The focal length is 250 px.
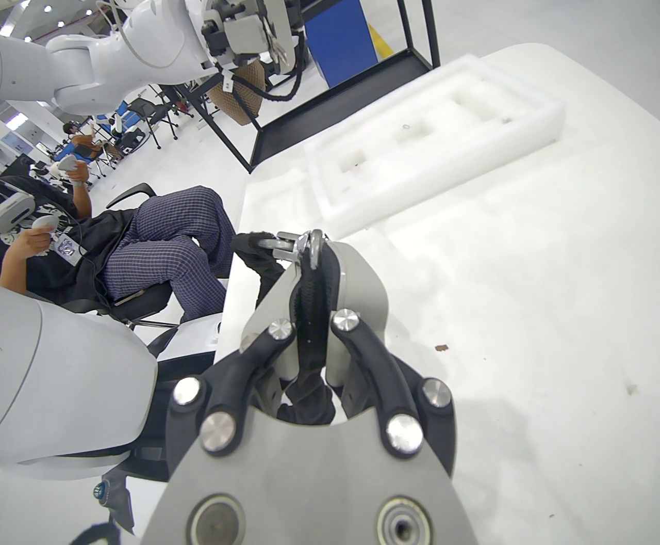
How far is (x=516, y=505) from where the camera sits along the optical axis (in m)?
0.150

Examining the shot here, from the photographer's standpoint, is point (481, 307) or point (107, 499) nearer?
point (481, 307)

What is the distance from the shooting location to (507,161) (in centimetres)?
28.8

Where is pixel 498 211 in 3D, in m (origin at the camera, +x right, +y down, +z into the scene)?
(0.190, -0.051, 0.265)

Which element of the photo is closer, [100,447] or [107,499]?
[100,447]

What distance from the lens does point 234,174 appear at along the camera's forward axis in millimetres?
1900

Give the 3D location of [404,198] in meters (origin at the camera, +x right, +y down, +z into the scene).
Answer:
(0.098, -0.075, 0.309)

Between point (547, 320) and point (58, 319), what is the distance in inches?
22.07

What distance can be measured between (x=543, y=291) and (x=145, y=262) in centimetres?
93.0

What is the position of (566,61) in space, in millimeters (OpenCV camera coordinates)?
(358, -292, 324)

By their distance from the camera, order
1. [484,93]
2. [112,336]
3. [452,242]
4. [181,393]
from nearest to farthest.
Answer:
1. [181,393]
2. [452,242]
3. [484,93]
4. [112,336]

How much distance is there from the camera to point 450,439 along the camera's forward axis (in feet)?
0.188

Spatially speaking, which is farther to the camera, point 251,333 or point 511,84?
point 511,84

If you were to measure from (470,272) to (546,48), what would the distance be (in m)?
0.425

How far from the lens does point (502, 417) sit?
0.180 metres

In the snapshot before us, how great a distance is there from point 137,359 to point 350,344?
1.531ft

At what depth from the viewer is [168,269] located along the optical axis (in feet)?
2.478

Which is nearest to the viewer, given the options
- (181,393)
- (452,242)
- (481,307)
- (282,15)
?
(181,393)

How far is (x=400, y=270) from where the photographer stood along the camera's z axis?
0.282 meters

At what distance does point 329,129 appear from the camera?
0.405 metres

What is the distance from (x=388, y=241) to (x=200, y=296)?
29.02 inches

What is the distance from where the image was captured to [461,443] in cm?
18.3

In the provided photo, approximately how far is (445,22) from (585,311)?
2.256 meters
